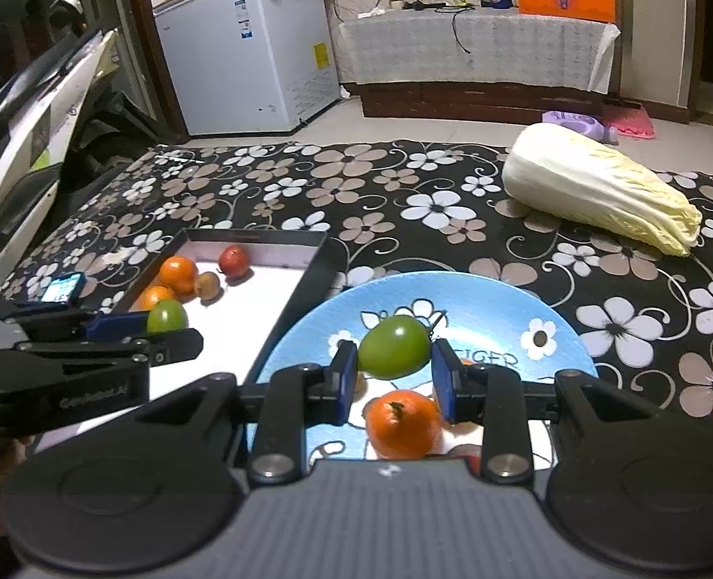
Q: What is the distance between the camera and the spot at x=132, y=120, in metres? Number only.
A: 1.224
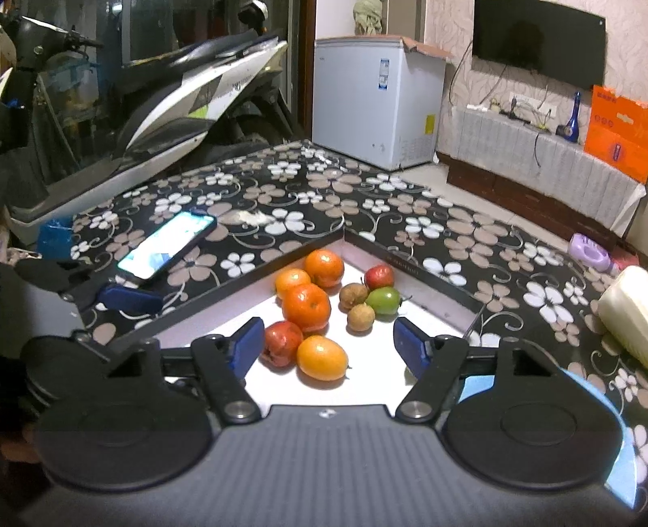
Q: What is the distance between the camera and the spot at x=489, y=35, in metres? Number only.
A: 1.405
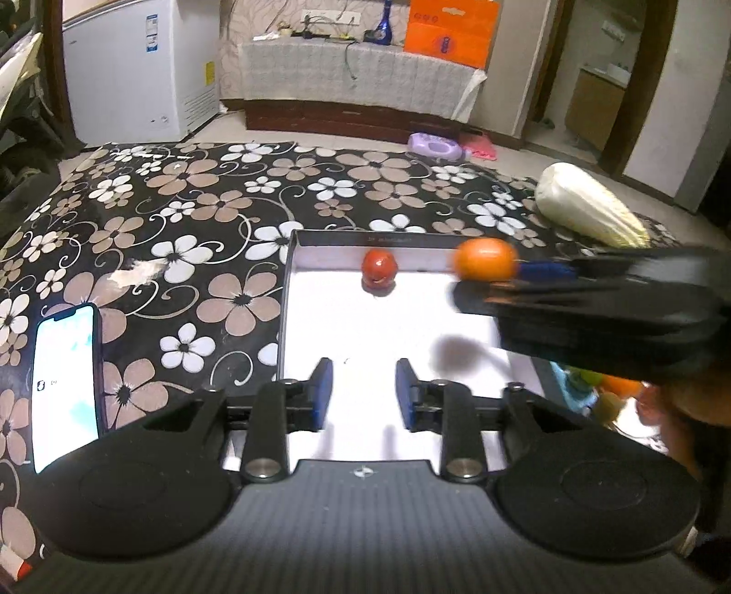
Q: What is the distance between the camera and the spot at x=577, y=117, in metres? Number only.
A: 2.599
